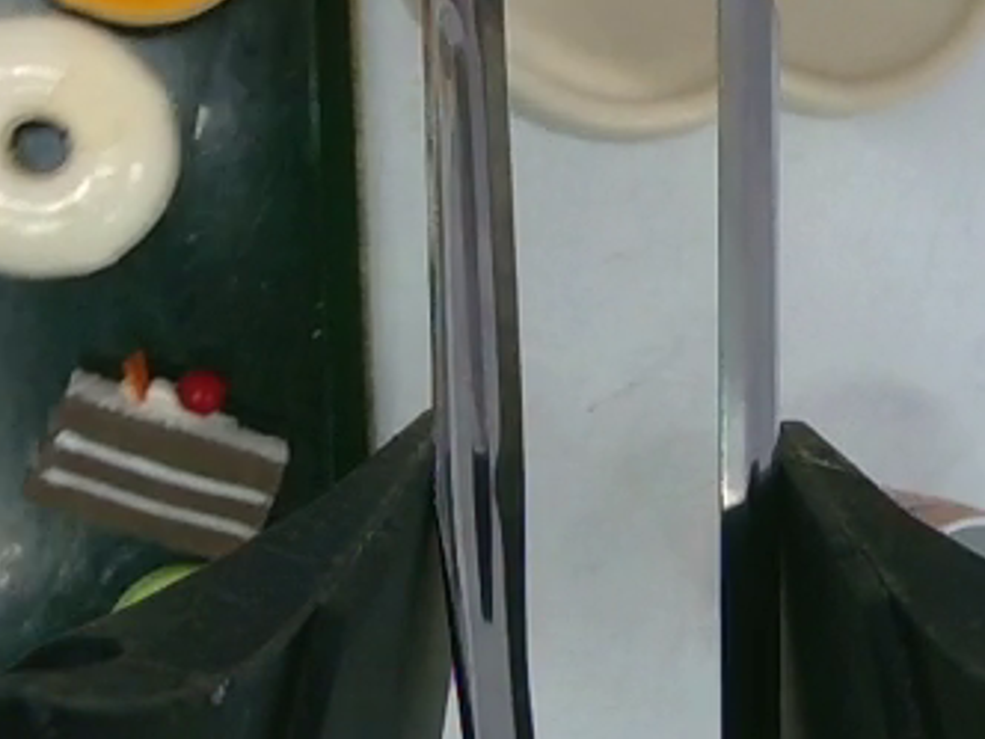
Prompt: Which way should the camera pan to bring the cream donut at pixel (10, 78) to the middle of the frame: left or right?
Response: left

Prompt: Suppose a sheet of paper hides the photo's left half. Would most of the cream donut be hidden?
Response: yes

